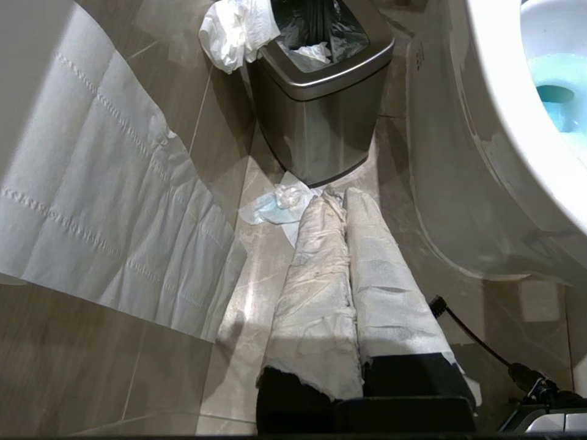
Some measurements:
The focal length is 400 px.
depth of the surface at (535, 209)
About 34 centimeters from the camera.

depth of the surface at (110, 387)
About 39 centimeters from the camera.

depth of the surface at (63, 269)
About 16 centimeters from the camera.

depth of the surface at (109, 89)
About 17 centimeters from the camera.

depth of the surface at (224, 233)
About 35 centimeters from the camera.

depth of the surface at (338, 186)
About 81 centimeters from the camera.

